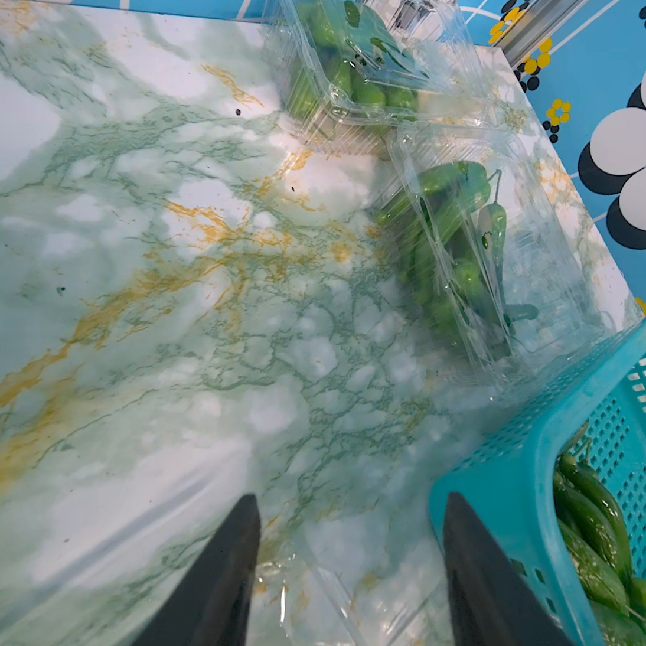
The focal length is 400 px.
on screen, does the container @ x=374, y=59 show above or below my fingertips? above
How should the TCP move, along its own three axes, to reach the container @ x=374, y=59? 0.8 inches right; 3.8 inches up; 10.0 inches forward
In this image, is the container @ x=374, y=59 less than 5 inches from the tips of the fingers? no
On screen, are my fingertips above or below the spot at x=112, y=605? above
